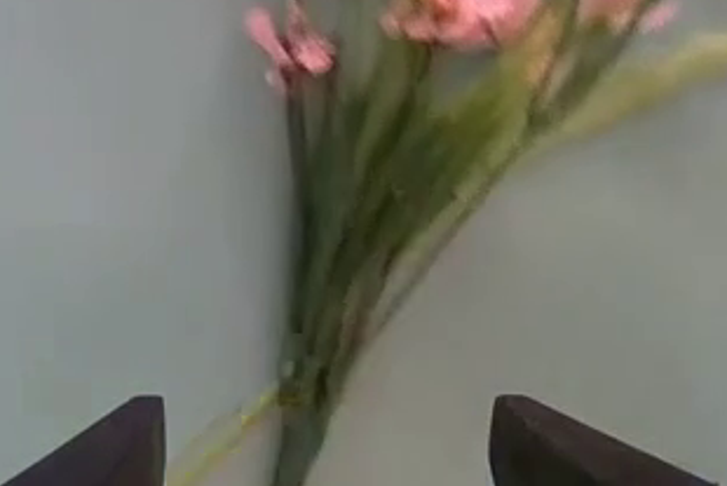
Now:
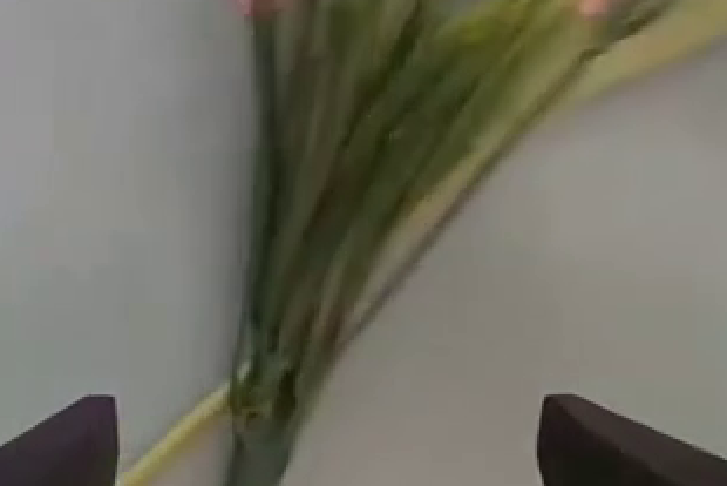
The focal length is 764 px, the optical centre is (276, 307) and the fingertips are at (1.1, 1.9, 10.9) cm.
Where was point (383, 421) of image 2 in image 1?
[396, 408]
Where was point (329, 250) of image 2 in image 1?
[349, 277]
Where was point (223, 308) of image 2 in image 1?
[269, 320]
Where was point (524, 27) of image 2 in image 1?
[489, 107]
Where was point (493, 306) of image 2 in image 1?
[479, 316]
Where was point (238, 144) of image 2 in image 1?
[275, 197]
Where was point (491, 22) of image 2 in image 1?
[465, 107]
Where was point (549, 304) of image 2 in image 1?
[522, 314]
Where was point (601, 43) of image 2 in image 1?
[549, 116]
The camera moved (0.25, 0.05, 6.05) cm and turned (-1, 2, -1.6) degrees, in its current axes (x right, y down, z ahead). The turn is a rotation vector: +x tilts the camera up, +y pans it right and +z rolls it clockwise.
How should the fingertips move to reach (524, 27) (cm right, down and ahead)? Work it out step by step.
In image 1: (489, 107)
Lens distortion: small
Without the rotation = (489, 107) rotated by (1, -2, 1.6) degrees = (467, 100)
Disparity in y = 100 - 27 = 73 px
Pixels from centre = 100 - 307 = -207 px
Depth = (focal length × move down - pixels from centre × move ahead) / disparity = (764 × 0.05 - (-207) × 6.05) / 73 = (38.2 - (-1252.35)) / 73 = 1290.55 / 73 = 17.7 cm
Right of the camera = (x - centre x) × depth / focal length = (524 - 276) × 17.7 / 764 = 5.7 cm
Down from the camera = (y - centre y) × depth / focal length = (27 - 307) × 17.7 / 764 = -6.5 cm
Offset = (right, down, depth) - fingertips = (5.7, -6.5, 17.7) - (1.1, 1.9, 10.9) = (4.6, -8.4, 6.8) cm
If I closed now, would that point be between the fingertips? no
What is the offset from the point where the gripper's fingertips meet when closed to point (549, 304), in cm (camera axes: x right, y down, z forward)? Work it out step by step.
In image 1: (522, 314)
Lens distortion: small
Without the rotation = (522, 314) rotated by (1, -2, 1.6) degrees = (493, 307)
Disparity in x = 493 - 549 = -56 px
Pixels from centre = 493 - 276 = 217 px
Depth = (focal length × move right - pixels from centre × move ahead) / disparity = (764 × 0.25 - 217 × 6.05) / (-56) = (191 - 1312.85) / (-56) = -1121.85 / (-56) = 20.0 cm
Right of the camera = (x - centre x) × depth / focal length = (549 - 276) × 20.0 / 764 = 7.1 cm
Down from the camera = (y - centre y) × depth / focal length = (304 - 307) × 20.0 / 764 = -0.1 cm
Offset = (right, down, depth) - fingertips = (7.1, -0.1, 20.0) - (1.1, 1.9, 10.9) = (6.0, -2.0, 9.1) cm
If I closed now, would that point be between the fingertips? no
